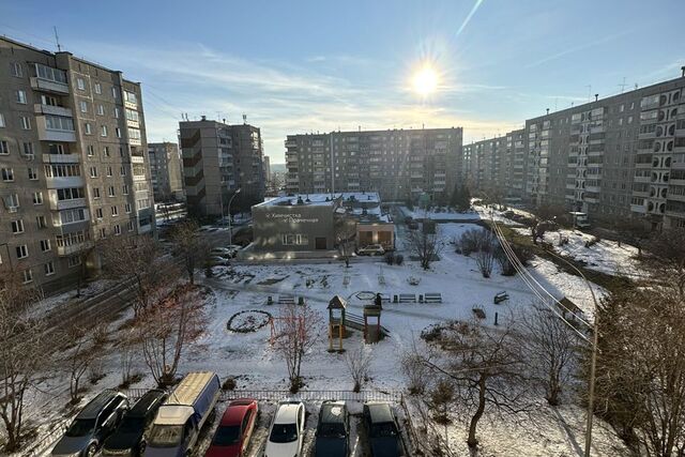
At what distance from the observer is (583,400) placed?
14484mm

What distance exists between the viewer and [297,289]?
30562mm

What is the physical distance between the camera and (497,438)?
525 inches

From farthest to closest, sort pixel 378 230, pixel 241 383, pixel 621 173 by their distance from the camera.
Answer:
pixel 621 173 → pixel 378 230 → pixel 241 383

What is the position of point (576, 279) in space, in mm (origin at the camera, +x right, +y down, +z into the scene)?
(20182, 4434, 31938)

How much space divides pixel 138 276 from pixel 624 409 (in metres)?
26.0

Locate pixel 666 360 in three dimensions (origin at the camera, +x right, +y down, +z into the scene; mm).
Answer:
(8824, 3588, 10086)

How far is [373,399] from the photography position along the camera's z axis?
15648 mm

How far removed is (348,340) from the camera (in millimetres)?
21422

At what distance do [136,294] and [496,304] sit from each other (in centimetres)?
2544

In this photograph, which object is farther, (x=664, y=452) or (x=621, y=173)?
(x=621, y=173)

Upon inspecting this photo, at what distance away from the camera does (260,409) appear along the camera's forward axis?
50.3 ft

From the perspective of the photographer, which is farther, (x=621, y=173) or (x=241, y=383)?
(x=621, y=173)

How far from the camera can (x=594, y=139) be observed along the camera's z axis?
64.6 meters

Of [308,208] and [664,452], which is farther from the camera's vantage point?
[308,208]

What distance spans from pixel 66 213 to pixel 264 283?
18.5 metres

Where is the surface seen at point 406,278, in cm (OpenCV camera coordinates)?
(559, 442, 3250)

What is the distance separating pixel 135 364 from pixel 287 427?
10.8 meters

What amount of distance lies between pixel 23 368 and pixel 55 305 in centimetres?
1708

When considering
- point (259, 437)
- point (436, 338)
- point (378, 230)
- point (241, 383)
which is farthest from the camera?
point (378, 230)

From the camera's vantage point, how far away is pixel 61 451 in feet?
40.0

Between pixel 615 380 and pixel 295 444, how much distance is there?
10.3 meters

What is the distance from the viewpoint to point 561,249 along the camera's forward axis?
43188 mm
